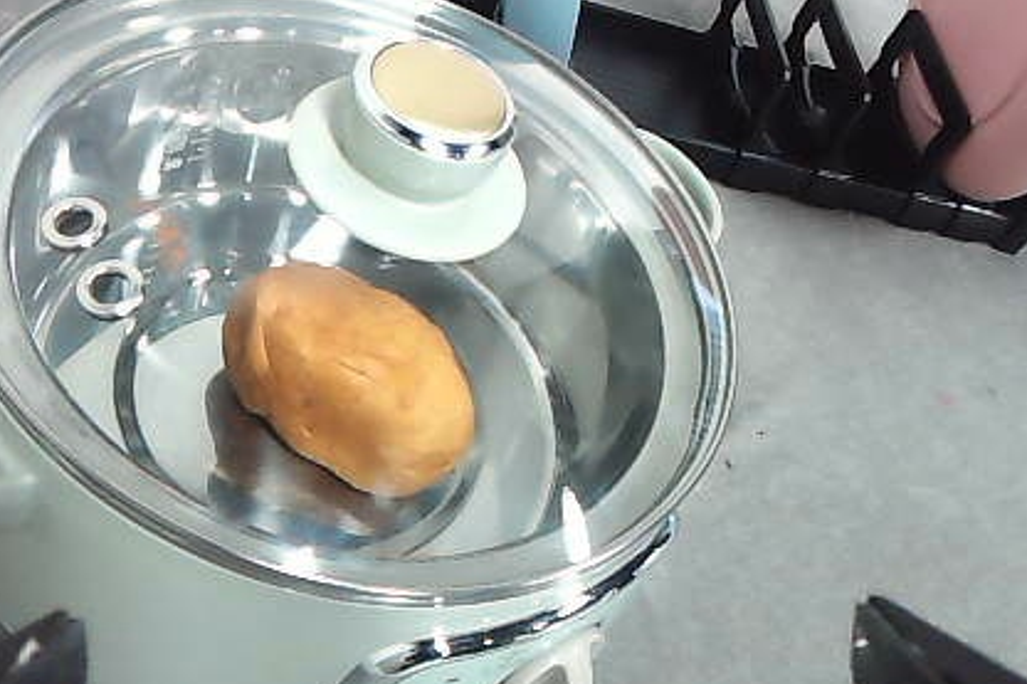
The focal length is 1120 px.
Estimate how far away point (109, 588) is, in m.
0.291
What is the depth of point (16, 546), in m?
0.303
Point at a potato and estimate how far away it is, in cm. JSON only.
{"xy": [336, 359], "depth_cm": 35.6}
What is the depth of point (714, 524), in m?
0.505
